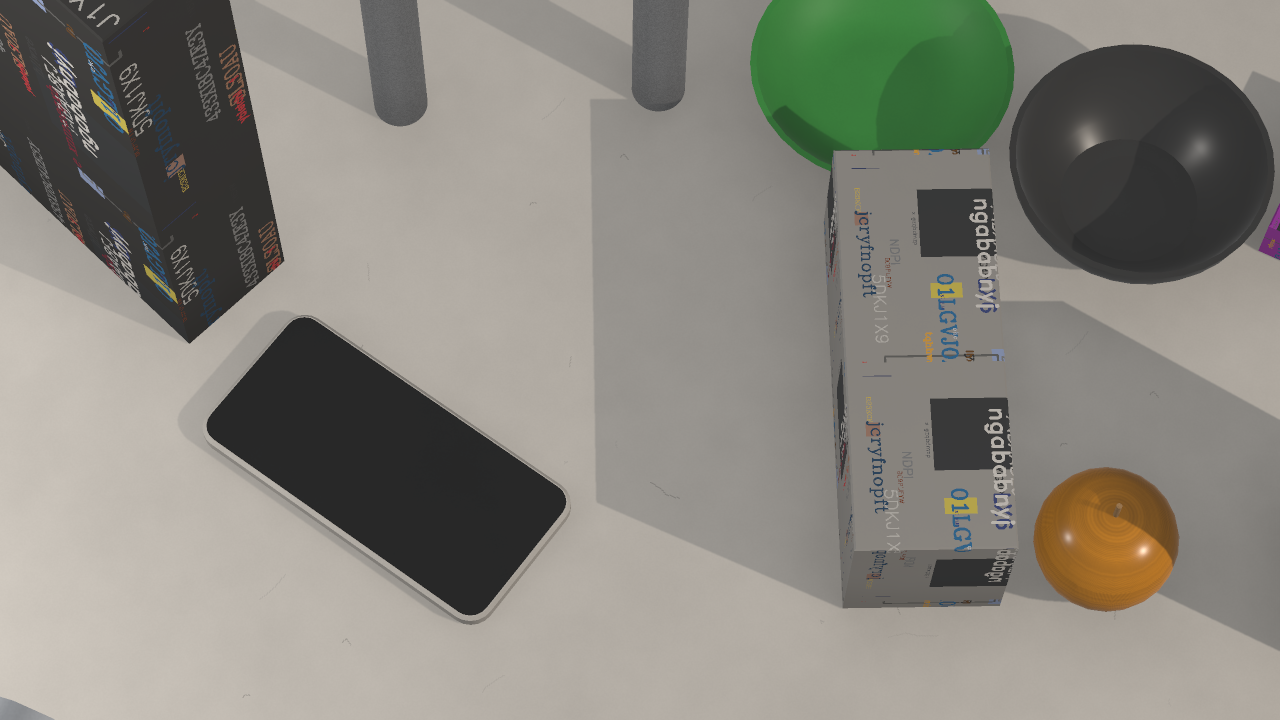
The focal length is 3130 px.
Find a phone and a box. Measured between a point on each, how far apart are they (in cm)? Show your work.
Phone: pixel (387, 469), depth ≈ 138.8 cm
Box: pixel (918, 380), depth ≈ 133.9 cm
Difference in the image plane ≈ 23.4 cm
Depth difference = 138.8 − 133.9 = 4.9 cm
Distance = √(difference in the image plane² + depth difference²) = √(23.4² + 4.9²) = 23.9 cm
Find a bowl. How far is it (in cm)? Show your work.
Position in the image: (1141, 163)
Opposite edges: (1049, 72), (1230, 253)
Size in the image = √((1230 − 1049)² + (253 − 72)²) = 256 px
Physical size ≈ 11.7 cm
Depth = focal length × physical size / size in the image = 3130 × 11.7 / 256 = 143.1 cm
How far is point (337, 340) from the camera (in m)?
1.414
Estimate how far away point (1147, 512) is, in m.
1.333
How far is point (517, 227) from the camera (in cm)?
144.8
